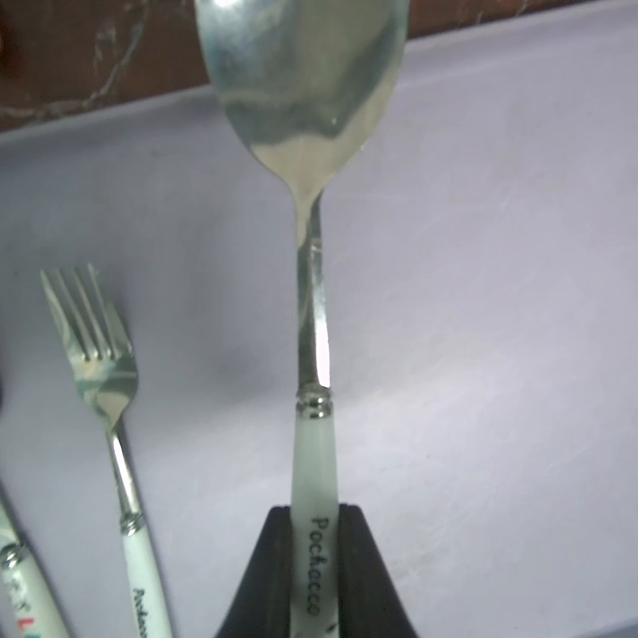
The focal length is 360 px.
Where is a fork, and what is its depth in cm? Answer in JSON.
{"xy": [99, 349], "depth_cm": 13.6}
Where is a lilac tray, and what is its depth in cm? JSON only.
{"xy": [545, 211], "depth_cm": 14.3}
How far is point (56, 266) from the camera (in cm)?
13.0
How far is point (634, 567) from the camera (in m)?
0.177
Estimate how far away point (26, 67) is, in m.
0.121
